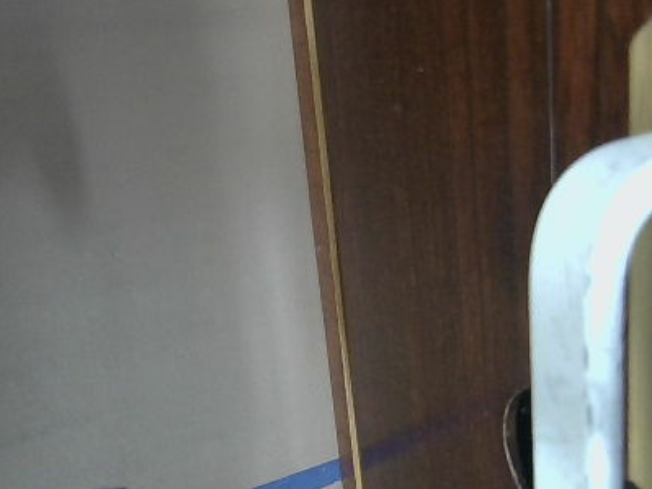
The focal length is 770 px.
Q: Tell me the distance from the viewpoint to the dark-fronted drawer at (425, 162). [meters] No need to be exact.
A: approximately 0.21 meters
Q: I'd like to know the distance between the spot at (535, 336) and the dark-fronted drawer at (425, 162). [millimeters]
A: approximately 88 millimeters
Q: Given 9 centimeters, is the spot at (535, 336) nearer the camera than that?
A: nope
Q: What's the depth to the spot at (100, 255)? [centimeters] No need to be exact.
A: approximately 25 centimeters
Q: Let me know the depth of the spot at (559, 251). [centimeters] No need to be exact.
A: approximately 12 centimeters
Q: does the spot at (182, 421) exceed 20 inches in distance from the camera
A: nope
